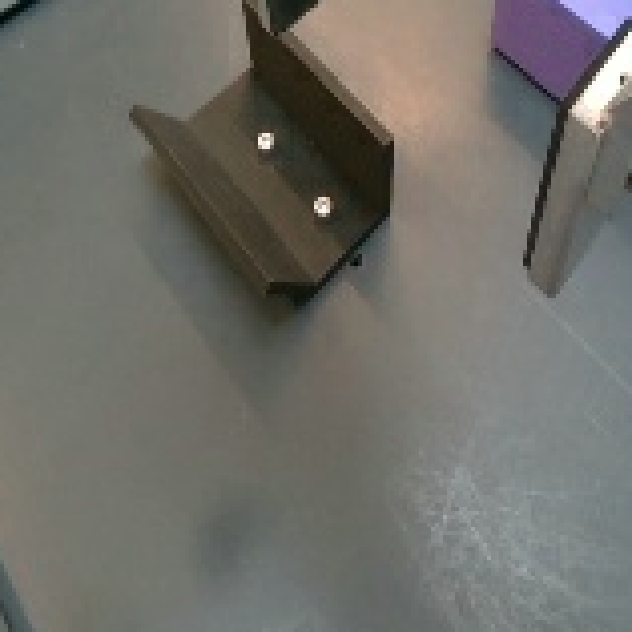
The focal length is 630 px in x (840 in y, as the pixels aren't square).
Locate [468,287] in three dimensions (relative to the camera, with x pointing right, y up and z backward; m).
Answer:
(0.082, 0.011, -0.331)

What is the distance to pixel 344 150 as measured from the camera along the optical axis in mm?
345

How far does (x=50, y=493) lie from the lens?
0.31 metres

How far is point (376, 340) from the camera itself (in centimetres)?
32.4

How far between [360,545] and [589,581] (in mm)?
102

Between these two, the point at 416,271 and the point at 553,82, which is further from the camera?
the point at 553,82

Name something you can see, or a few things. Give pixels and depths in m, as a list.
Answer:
- fixture (271,179): 0.359 m

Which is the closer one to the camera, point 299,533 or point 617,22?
point 299,533

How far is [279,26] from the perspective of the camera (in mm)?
177

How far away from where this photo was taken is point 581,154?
10.3 centimetres

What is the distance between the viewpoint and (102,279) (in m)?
0.35

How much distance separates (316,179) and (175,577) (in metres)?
0.17

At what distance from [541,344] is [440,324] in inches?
2.05

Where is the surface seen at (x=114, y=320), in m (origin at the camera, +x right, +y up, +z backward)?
(-0.104, -0.001, -0.342)

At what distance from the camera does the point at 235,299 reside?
1.115 feet

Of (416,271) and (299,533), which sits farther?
(416,271)

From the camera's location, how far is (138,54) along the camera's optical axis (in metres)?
0.41

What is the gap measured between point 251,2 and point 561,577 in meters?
0.28
